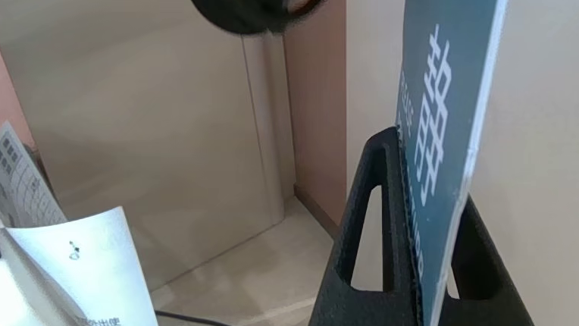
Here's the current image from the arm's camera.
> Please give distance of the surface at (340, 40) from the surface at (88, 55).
About 398 mm.
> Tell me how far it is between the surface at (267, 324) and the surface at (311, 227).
About 248 mm.
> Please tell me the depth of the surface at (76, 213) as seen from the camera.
About 907 mm.
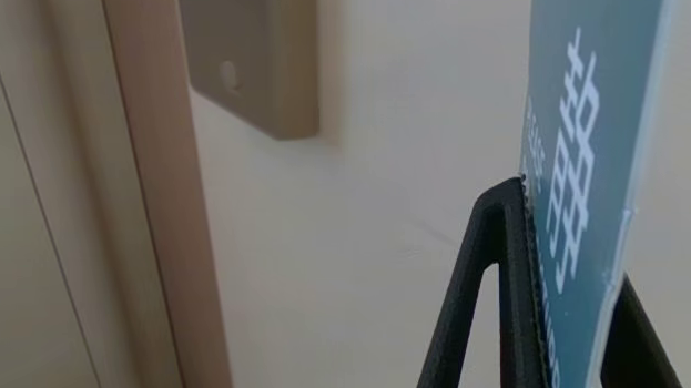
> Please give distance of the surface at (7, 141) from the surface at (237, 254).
About 333 mm.
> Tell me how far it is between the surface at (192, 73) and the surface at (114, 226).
About 506 mm.
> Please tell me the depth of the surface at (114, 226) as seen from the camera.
About 835 mm.
